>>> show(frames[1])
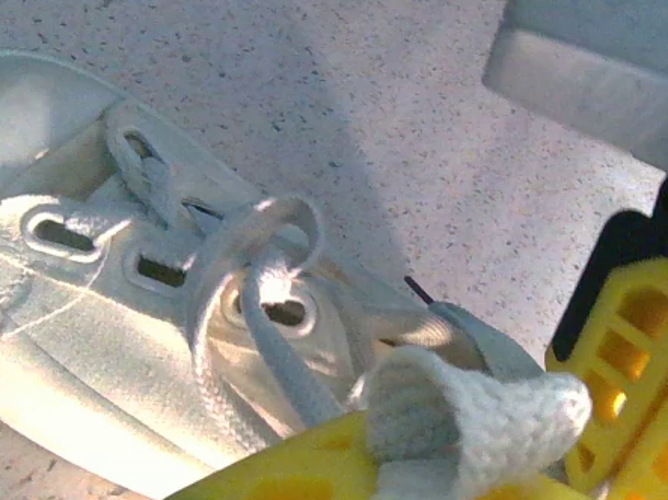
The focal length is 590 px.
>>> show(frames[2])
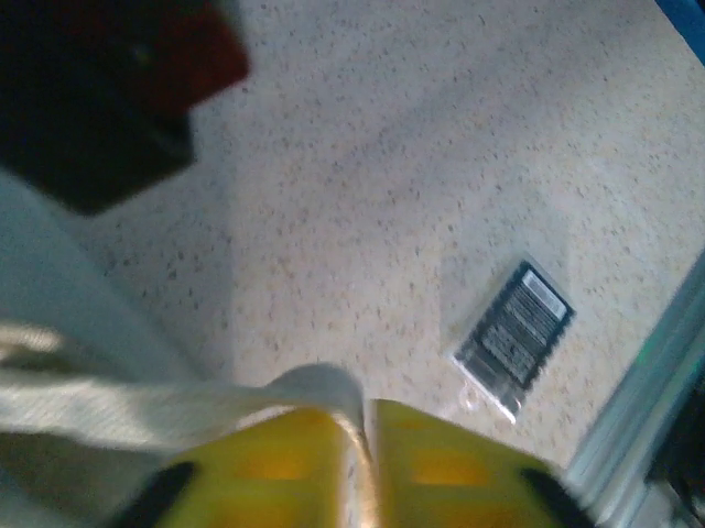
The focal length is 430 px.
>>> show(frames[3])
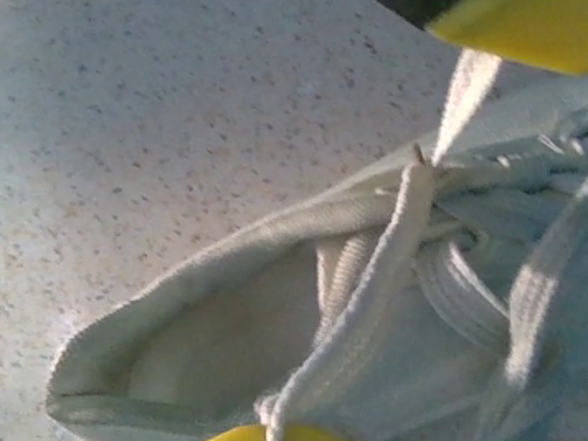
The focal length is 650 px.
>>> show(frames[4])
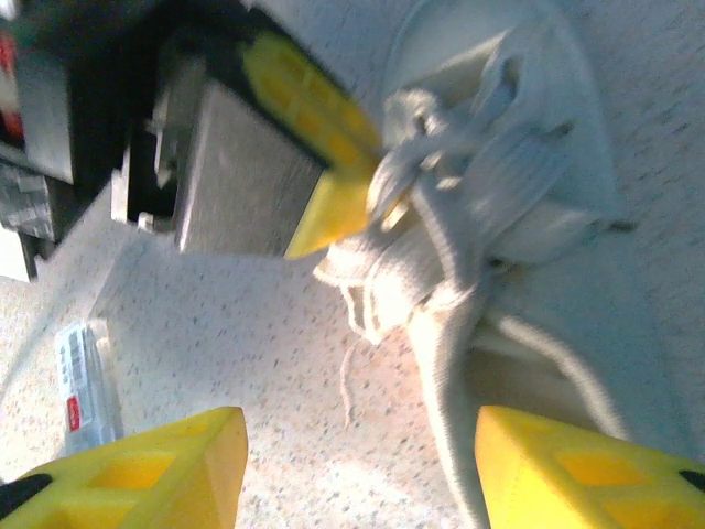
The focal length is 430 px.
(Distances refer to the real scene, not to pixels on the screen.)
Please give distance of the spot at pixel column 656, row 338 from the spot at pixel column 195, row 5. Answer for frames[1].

267 millimetres.

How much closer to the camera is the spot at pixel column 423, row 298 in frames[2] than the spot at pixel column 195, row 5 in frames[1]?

50 millimetres.

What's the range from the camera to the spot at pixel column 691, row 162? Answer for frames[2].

362 millimetres.

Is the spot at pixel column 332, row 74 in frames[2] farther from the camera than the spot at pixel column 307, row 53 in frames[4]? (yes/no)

Yes.

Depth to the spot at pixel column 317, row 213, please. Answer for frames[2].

237 millimetres.

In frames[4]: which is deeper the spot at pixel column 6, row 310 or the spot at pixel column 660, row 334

The spot at pixel column 6, row 310.

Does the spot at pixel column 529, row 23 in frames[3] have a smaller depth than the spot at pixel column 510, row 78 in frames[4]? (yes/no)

Yes.

